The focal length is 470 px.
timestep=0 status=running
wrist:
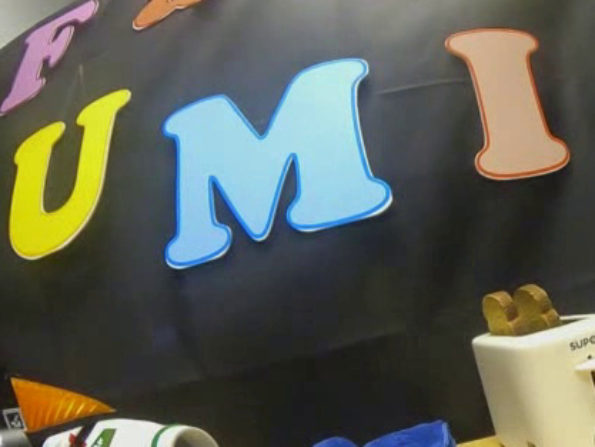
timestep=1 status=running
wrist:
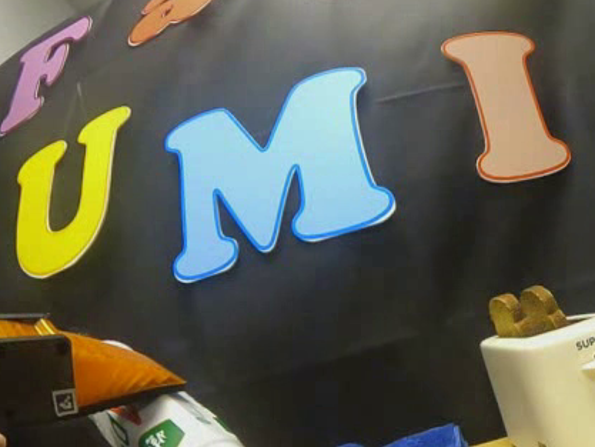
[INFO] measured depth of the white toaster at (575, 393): 32 centimeters
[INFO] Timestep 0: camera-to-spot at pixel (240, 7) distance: 98 centimeters
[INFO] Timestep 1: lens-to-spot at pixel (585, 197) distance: 65 centimeters
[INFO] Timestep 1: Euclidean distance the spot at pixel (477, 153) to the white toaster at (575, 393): 51 centimeters
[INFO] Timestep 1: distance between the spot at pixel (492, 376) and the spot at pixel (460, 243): 25 centimeters
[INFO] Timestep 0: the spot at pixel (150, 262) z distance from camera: 79 centimeters
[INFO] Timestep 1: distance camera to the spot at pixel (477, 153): 73 centimeters
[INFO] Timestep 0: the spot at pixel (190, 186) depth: 81 centimeters
